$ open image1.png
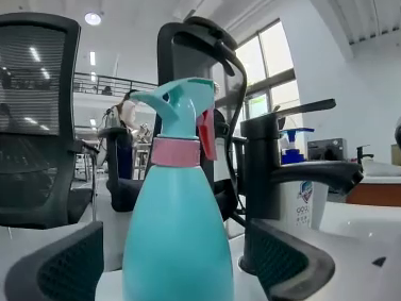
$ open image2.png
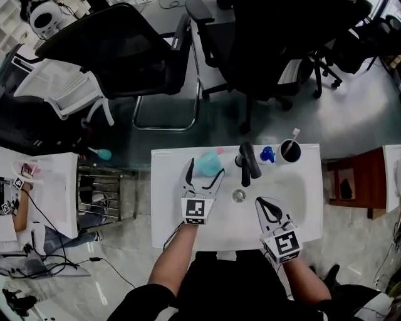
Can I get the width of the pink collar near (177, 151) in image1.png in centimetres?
about 1.4cm
